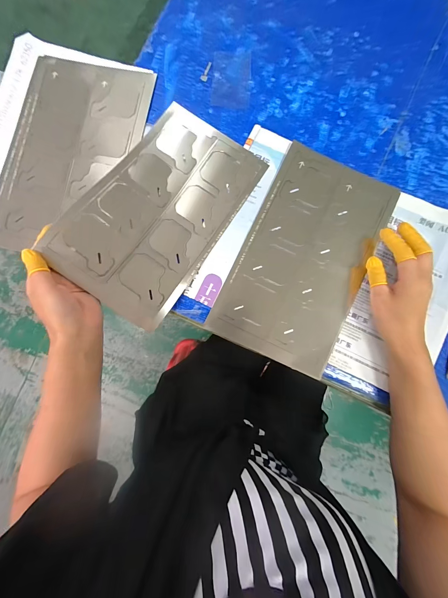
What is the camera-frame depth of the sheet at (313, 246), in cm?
35.2
